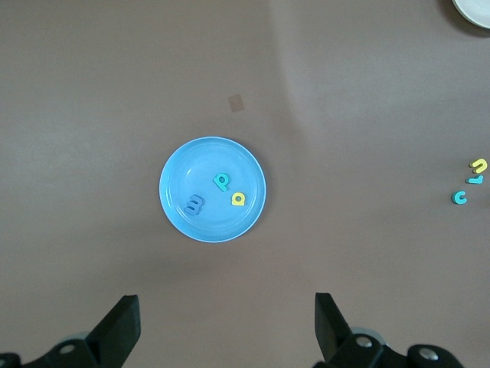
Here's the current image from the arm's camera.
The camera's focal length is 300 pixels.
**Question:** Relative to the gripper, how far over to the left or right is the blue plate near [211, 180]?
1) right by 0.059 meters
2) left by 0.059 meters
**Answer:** 2) left by 0.059 meters

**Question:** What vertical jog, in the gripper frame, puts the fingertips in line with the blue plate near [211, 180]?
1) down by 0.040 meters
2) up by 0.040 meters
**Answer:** 2) up by 0.040 meters

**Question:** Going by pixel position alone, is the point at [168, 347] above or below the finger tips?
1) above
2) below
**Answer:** 2) below

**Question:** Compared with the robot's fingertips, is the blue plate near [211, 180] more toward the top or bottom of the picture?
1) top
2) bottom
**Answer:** 1) top

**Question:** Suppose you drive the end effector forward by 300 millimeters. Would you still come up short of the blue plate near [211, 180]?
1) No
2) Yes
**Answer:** 2) Yes

